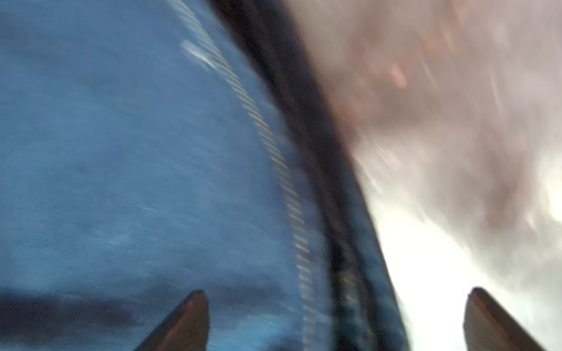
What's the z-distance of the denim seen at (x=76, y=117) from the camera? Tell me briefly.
It's about 0.156 metres away.
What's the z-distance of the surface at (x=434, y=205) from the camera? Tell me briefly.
It's about 0.118 metres away.
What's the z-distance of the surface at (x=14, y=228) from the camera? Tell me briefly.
It's about 0.197 metres away.
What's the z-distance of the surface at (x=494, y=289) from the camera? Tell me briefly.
It's about 0.116 metres away.
